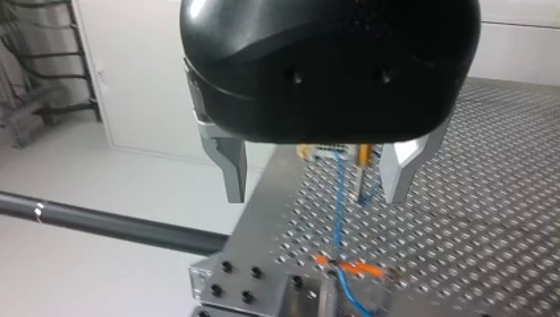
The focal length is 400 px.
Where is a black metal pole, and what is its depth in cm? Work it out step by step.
Position in the image: (160, 234)
Opposite edges: (109, 237), (114, 214)
Apparent span = sqrt((114 - 109)^2 + (237 - 214)^2) = 24 px
Actual span ≈ 2.9 cm
Distance = focal length * actual span / apparent span = 400 * 2.9 / 24 = 48.3 cm
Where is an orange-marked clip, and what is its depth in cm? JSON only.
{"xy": [358, 267], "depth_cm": 41.0}
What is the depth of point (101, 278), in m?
1.266
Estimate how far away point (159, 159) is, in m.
1.825
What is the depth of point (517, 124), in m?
0.701
